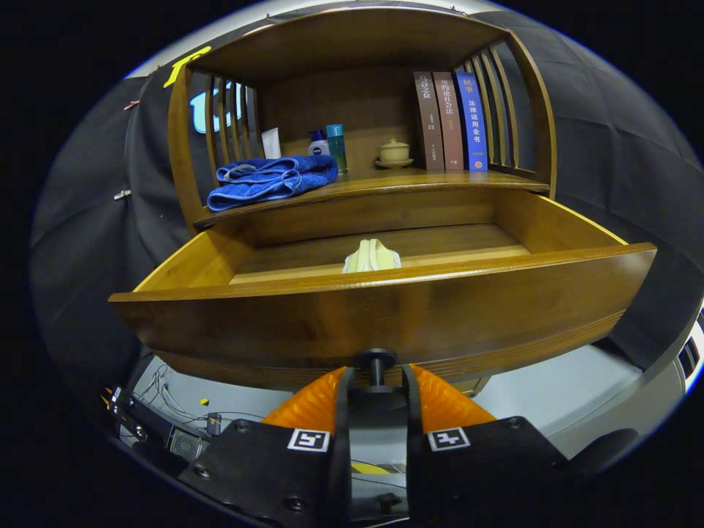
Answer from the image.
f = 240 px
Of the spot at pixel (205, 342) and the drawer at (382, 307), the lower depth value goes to the drawer at (382, 307).
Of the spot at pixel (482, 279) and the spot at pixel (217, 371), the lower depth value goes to the spot at pixel (482, 279).
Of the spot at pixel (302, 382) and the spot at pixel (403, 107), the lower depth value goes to the spot at pixel (302, 382).
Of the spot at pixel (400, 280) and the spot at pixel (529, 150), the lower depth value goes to the spot at pixel (400, 280).
